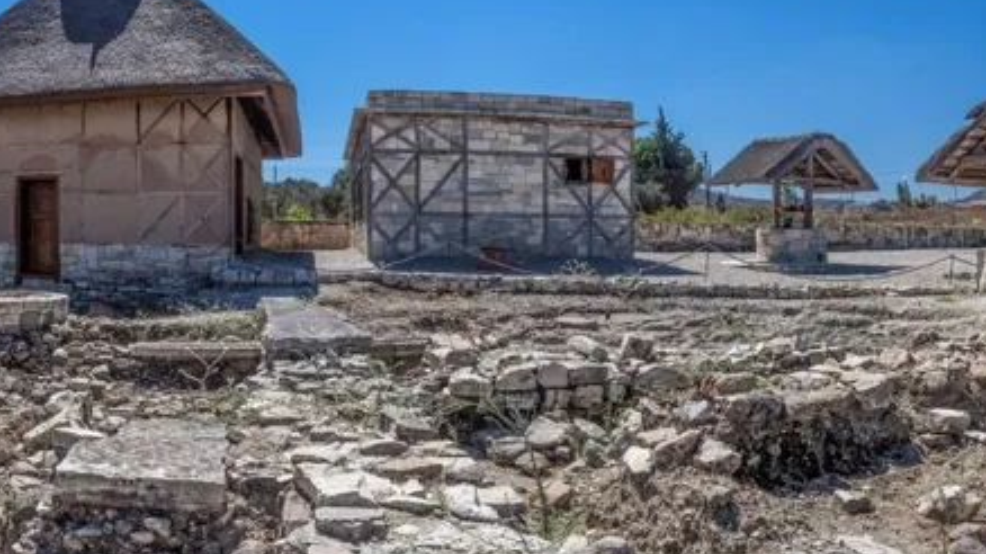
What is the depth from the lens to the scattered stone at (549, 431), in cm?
712.5
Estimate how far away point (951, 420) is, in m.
7.605
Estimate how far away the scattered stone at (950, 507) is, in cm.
619.5
